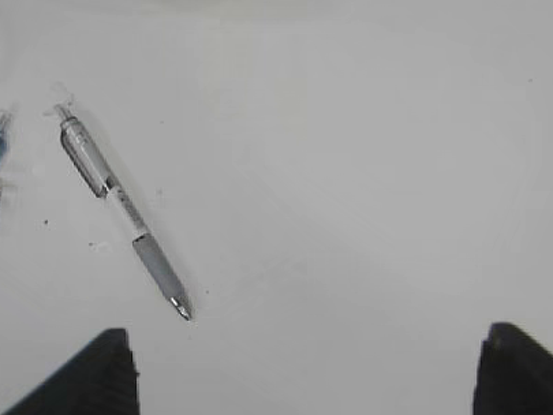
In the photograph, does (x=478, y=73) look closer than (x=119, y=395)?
No

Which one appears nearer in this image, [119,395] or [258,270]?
[119,395]

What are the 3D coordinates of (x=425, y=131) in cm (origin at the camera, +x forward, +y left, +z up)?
(40.9, -9.2, 4.7)

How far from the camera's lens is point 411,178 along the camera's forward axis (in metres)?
0.41

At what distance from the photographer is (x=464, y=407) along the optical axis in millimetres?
388

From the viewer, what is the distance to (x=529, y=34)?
41.6 centimetres

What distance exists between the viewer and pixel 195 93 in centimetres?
41.5

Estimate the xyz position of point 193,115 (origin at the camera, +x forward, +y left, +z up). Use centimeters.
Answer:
(41.3, 5.1, 5.6)

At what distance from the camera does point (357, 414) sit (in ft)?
1.27

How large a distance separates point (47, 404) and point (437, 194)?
33.9 centimetres

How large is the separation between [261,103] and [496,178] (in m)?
0.15

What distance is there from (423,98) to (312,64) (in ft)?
0.24

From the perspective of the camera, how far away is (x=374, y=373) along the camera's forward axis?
391 millimetres

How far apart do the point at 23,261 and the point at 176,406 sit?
0.12m

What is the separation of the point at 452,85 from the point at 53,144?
9.69 inches

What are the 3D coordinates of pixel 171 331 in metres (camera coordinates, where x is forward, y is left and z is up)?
(0.397, 0.061, -0.072)

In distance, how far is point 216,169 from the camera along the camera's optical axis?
0.41 meters

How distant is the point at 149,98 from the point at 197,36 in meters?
0.05

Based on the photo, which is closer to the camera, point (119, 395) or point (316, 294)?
point (119, 395)

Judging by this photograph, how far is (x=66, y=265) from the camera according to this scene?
1.321 ft

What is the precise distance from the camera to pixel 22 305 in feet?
1.31
